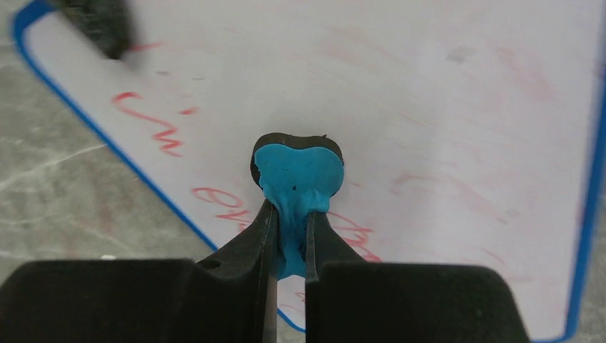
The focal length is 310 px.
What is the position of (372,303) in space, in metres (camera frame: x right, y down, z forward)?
(0.007, 0.014, 0.033)

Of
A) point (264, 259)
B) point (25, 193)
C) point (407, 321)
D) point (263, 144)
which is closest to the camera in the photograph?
point (407, 321)

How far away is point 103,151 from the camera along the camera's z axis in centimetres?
23.9

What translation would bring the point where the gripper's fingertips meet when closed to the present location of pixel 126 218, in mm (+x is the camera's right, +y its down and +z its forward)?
(-142, 20, 101)

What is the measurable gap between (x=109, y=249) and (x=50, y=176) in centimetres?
7.0

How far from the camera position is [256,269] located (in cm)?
7.4

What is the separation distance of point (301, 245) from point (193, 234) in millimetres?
168

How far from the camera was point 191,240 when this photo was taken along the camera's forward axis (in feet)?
0.878

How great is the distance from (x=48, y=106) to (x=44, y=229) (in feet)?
0.304

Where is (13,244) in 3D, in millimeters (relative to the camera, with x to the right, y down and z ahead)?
(-220, 56, 229)

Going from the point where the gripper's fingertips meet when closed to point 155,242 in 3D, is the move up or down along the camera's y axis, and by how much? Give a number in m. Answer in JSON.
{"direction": "down", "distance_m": 0.042}

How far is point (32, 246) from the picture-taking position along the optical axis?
0.763ft

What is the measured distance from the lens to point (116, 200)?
0.807 feet

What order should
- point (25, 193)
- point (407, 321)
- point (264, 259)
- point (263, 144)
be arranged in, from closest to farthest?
point (407, 321)
point (264, 259)
point (263, 144)
point (25, 193)

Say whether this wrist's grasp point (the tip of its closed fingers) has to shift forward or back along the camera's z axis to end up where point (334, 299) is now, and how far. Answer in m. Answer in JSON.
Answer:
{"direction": "back", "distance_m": 0.112}

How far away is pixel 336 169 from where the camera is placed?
123 mm

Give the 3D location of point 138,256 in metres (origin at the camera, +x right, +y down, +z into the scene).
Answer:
(-0.142, 0.072, 0.256)

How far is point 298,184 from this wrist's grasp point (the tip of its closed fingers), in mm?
28

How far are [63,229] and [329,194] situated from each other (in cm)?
22.9

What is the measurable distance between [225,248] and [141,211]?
0.198 meters

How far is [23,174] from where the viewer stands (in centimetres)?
22.5

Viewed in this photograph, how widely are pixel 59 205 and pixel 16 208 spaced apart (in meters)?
0.027

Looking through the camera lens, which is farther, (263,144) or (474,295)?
(263,144)

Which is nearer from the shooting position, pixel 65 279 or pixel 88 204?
pixel 65 279

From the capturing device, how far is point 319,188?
0.411 ft

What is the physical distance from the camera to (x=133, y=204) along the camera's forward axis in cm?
25.0

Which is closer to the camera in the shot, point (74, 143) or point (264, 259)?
point (264, 259)
